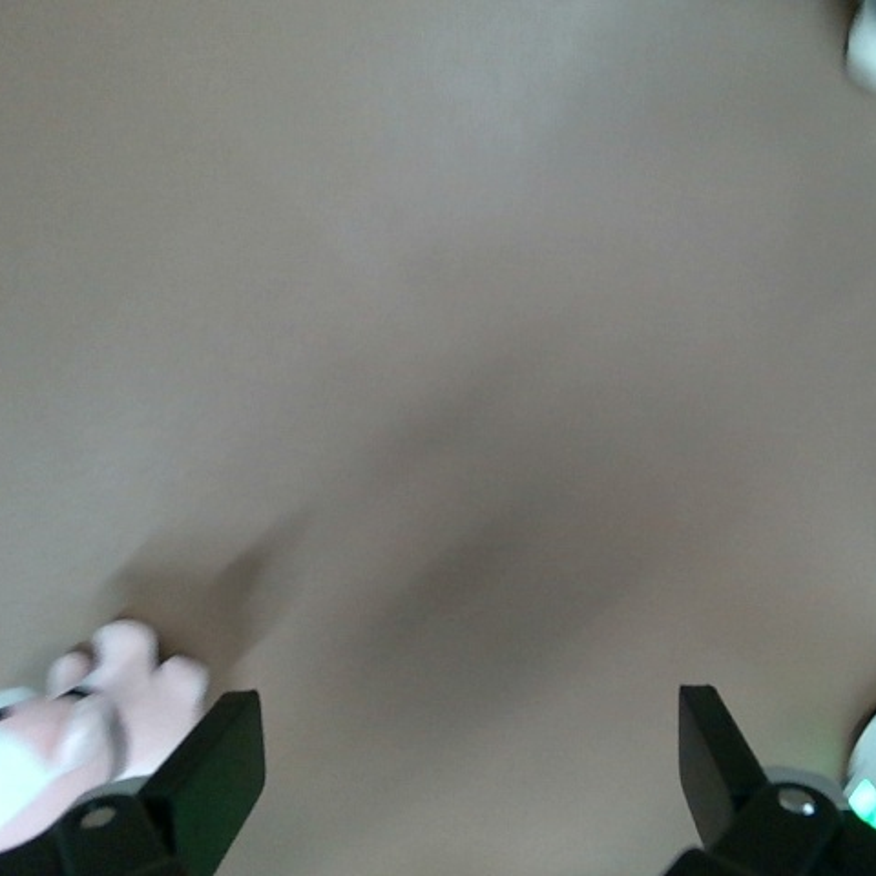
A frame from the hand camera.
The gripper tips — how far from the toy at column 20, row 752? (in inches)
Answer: It's 16.7 in.
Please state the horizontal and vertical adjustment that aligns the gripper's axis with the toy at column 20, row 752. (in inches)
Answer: Shift 11.6 in to the left and 6.5 in down.
